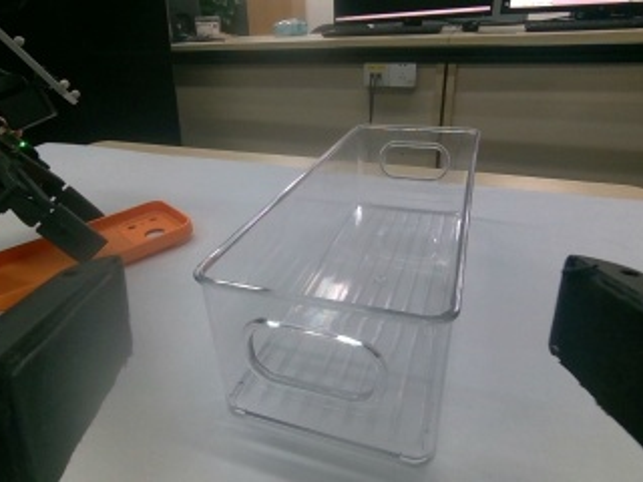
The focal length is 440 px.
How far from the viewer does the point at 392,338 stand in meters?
0.15

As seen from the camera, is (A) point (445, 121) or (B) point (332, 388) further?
(A) point (445, 121)

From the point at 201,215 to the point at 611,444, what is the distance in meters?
0.33

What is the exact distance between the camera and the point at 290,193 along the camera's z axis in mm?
246

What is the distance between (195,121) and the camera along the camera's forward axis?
1777 mm

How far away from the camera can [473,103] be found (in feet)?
4.78

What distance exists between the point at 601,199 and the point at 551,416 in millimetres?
270

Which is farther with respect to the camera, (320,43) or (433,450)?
(320,43)

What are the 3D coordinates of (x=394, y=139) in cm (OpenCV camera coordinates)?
(6.1, -8.5, 37.1)

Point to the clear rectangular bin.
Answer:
(356,292)

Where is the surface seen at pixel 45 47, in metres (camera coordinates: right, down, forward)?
(-0.839, -0.590, 1.274)

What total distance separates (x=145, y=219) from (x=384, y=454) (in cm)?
29.2

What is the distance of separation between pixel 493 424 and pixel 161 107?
144.6 centimetres

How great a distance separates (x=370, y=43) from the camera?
1125 millimetres

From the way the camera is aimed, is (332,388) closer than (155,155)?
Yes

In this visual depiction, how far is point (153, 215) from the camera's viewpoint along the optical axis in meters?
0.38

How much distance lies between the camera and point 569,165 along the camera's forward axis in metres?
1.46

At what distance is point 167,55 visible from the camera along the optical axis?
132.1 centimetres
